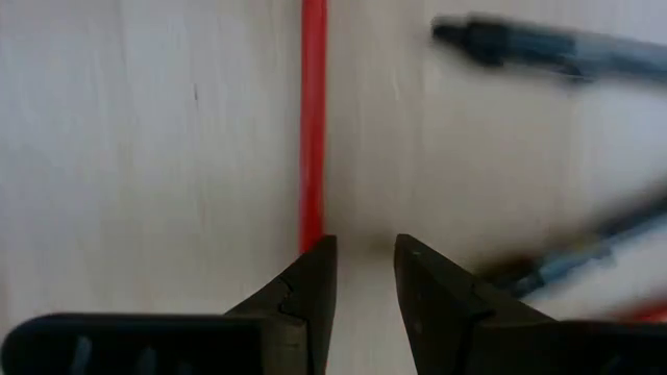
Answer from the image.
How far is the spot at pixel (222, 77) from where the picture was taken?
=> 106 mm
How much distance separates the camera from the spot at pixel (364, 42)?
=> 105 mm
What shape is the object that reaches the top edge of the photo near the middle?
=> It is long, thin and straight.
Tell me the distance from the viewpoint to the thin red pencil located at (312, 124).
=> 106 mm
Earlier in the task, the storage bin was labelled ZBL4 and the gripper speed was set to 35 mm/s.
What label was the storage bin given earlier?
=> The storage bin was labelled ZBL4.
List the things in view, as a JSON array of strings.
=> ["thin red stick", "dark pen-like object at upper right", "dark pen-like object at lower right", "blurry red thing at the bottom right corner", "black gripper jaws", "pale surface"]
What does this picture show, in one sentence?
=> A close, blurry view from a gripper shows its two black jaws over a pale surface, with a thin red stick and some dark pen-like objects lying on it.
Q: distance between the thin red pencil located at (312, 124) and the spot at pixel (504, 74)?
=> 63 mm
